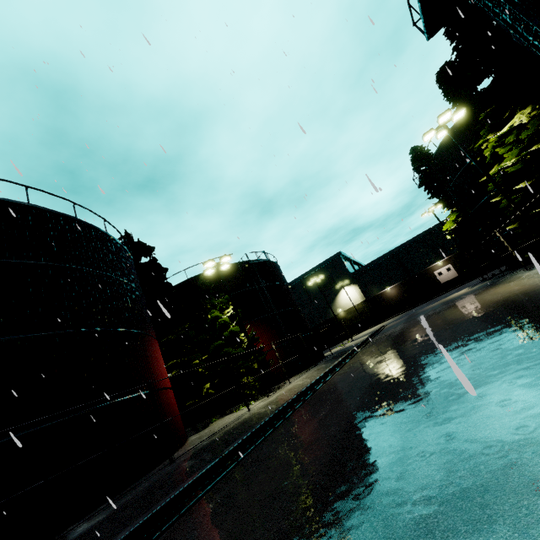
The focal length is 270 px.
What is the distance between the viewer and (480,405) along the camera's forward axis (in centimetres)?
374

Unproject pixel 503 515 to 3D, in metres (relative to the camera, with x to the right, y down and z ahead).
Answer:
(1.73, 1.82, 2.00)

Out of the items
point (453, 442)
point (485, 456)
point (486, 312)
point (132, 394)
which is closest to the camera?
point (485, 456)

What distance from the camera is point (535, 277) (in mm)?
13555

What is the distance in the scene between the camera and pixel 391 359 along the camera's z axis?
33.8 ft

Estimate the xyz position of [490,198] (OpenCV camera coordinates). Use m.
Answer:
(17.72, -5.73, 21.69)

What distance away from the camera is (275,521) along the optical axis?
3.36m

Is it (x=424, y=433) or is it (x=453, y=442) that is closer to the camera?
(x=453, y=442)

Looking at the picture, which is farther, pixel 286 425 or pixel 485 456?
pixel 286 425

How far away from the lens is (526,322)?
6594 millimetres

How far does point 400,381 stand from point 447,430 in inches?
137

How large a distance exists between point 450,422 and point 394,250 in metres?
50.7

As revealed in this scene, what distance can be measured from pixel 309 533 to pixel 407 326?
800 inches

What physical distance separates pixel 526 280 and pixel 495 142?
7846 millimetres

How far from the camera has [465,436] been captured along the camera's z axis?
10.5 ft

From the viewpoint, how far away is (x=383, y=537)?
2.33 m

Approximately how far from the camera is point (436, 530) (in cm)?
214

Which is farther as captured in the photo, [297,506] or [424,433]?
[424,433]

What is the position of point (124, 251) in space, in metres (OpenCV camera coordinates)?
(-9.34, -1.22, 17.33)

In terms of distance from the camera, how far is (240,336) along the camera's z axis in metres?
20.8

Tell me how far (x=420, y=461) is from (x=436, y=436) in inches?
21.2

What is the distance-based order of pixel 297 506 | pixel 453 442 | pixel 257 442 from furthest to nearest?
pixel 257 442
pixel 297 506
pixel 453 442

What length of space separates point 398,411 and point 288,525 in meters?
2.81
